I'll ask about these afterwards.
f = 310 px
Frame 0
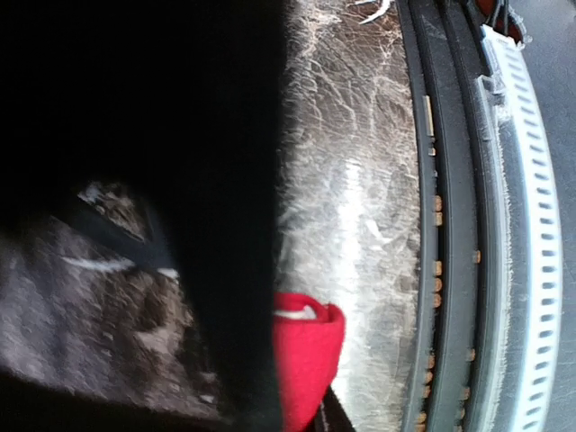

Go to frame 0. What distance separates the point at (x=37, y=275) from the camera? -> Approx. 12.7 cm
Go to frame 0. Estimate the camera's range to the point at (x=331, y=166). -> Approx. 15.2 cm
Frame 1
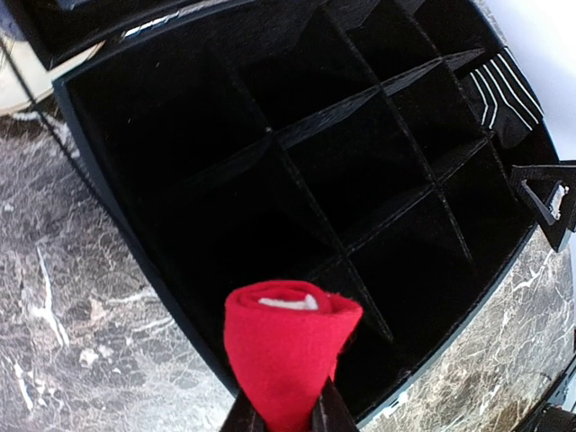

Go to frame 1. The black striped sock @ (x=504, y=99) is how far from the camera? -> Approx. 23.1 cm
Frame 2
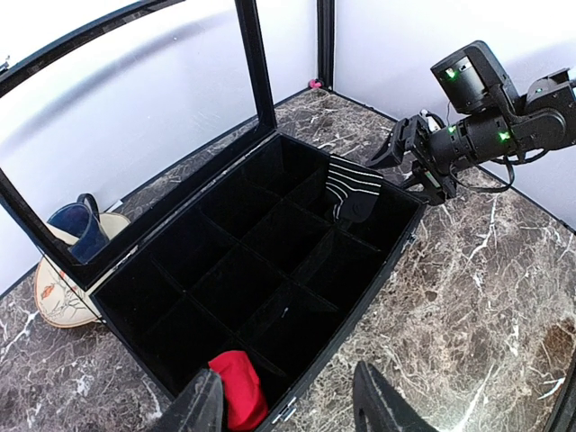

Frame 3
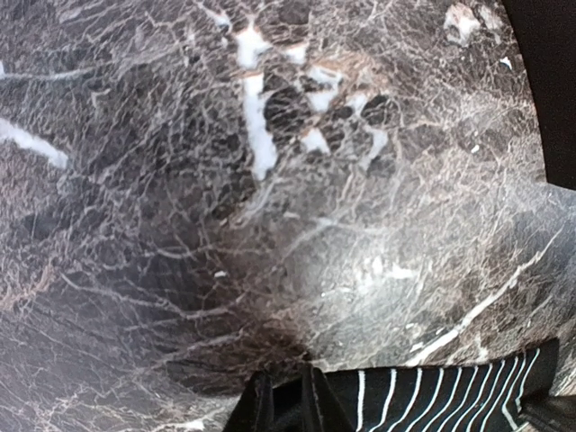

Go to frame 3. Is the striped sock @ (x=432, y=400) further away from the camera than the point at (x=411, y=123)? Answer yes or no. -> Yes
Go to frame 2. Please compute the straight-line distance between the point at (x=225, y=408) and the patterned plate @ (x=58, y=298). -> Approx. 31.3 cm
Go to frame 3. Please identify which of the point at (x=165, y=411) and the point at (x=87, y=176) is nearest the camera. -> The point at (x=87, y=176)
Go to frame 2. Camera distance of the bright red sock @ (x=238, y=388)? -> Approx. 25.9 cm
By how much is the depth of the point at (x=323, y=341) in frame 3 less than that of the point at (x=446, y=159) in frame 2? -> 22.9 cm
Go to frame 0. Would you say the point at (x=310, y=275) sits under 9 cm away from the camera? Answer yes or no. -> No
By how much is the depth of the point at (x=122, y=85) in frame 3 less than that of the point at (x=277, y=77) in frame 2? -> 58.1 cm
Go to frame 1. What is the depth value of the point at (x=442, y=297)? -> Approx. 18.7 cm
